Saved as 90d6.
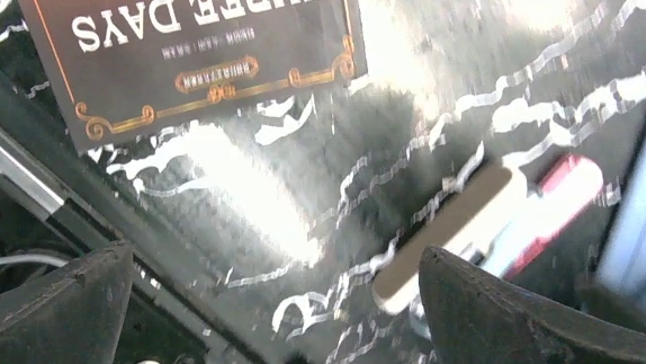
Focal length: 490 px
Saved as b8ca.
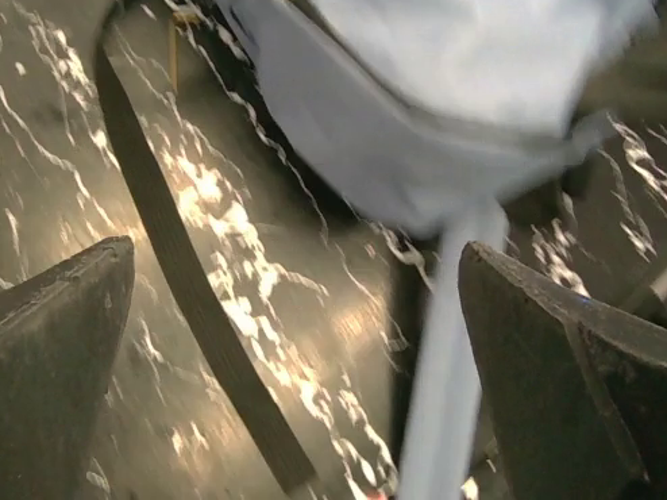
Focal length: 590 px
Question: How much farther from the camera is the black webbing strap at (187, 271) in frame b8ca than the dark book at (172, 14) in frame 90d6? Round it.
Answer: 20 cm

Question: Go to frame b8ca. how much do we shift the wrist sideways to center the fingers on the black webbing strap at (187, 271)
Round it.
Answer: left by 8 cm

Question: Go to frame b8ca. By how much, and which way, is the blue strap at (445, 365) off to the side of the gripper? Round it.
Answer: right by 11 cm

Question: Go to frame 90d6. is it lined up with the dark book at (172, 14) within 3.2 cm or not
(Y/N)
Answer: N

